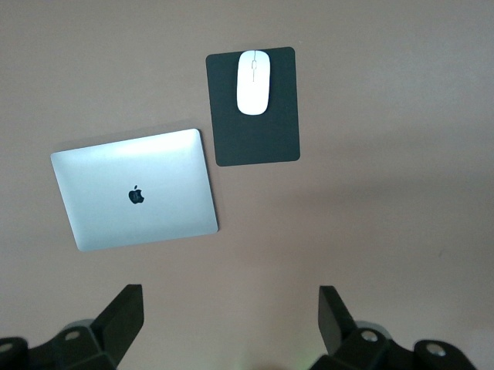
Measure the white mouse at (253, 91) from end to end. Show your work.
Physical size: about 11.1 cm
Edges: (253, 50), (253, 115)
Size in the image = 115 - 50 = 65 px
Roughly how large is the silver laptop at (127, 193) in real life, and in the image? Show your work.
Physical size: about 30.4 cm
Edges: (65, 204), (209, 180)
Size in the image = sqrt((209 - 65)^2 + (204 - 180)^2) = 146 px
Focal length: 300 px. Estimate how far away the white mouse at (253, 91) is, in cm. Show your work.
Depth = focal length * physical size / size in the image = 300 * 11.1 / 65 = 51.2 cm
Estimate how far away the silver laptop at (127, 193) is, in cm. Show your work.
Depth = focal length * physical size / size in the image = 300 * 30.4 / 146 = 62.5 cm
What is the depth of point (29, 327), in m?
0.676
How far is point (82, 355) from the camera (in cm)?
9.1
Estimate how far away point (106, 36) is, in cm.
55.1
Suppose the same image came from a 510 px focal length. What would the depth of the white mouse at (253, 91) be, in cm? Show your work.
Depth = focal length * physical size / size in the image = 510 * 11.1 / 65 = 87.1 cm
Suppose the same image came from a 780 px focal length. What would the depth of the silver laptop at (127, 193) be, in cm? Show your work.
Depth = focal length * physical size / size in the image = 780 * 30.4 / 146 = 162.4 cm
